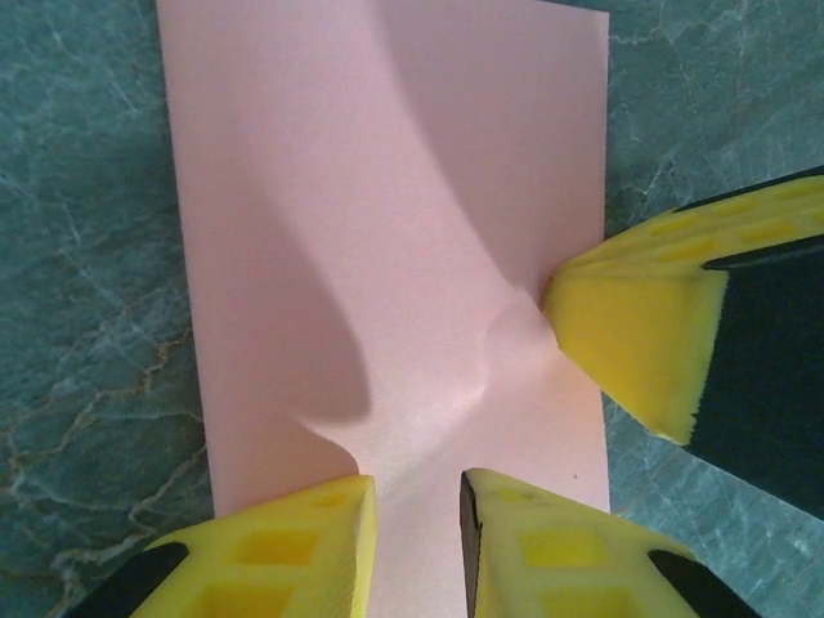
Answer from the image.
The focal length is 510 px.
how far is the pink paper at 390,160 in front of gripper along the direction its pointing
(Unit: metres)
0.028
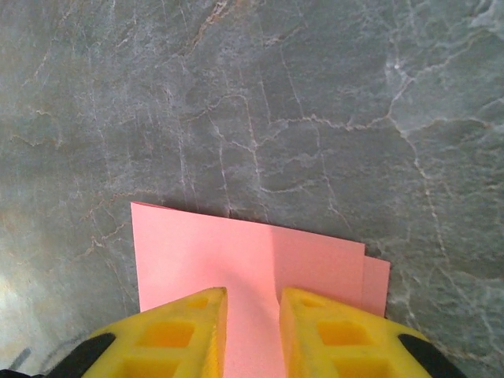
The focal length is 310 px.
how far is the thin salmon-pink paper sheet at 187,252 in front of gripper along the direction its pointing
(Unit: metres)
0.027
